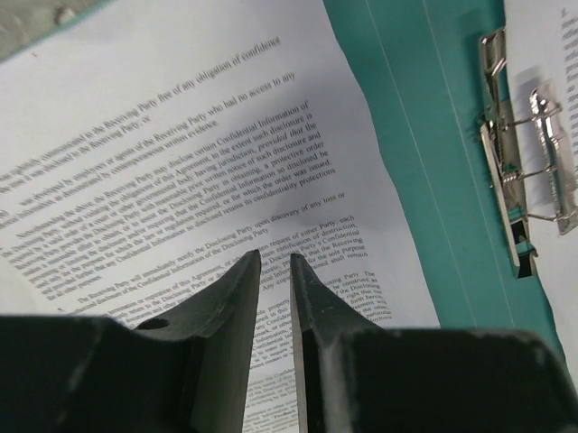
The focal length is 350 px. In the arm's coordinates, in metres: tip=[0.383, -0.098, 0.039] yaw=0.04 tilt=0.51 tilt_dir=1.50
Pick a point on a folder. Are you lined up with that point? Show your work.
Folder: pixel (412, 50)
Going straight down, the gripper lands at: (272, 234)
Gap right in the picture ~ 0.057 m
Gap up in the picture ~ 0.084 m
Picture right, in the arm's axes = (cos(yaw), sin(yaw)) = (cos(0.04), sin(0.04)) = (0.999, 0.040)
Picture up, in the arm's axes = (-sin(yaw), cos(yaw)) = (-0.040, 0.999)
Move = gap right * picture right + gap up * picture up = 0.057 * (0.999, 0.040) + 0.084 * (-0.040, 0.999) = (0.054, 0.086) m
Target = tip + move = (0.383, -0.098) + (0.054, 0.086) = (0.437, -0.012) m
Length of the move = sqrt(0.054**2 + 0.086**2) = 0.102 m
Lined up (within 0.02 m)? 0.102 >= 0.02, so no
